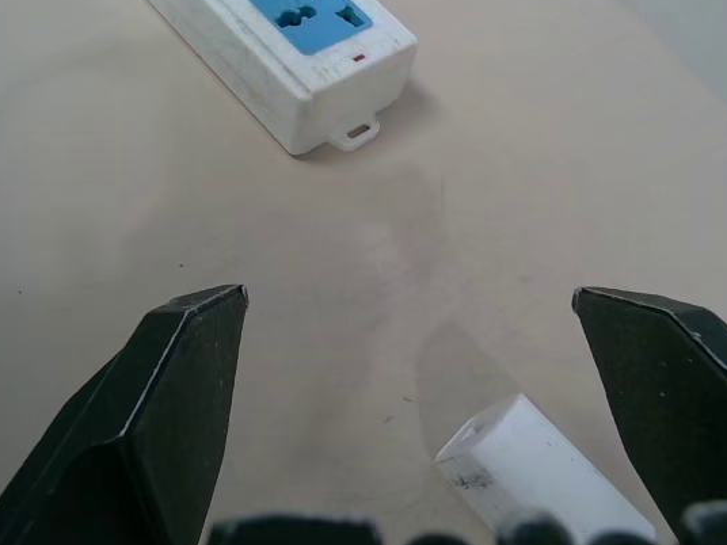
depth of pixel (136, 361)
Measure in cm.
6.8 cm
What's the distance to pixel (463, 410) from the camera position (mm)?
176 mm
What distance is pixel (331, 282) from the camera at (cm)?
18.4 cm
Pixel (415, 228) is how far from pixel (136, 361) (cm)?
14.6 cm
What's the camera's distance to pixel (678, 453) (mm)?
74 mm
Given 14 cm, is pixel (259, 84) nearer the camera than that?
no
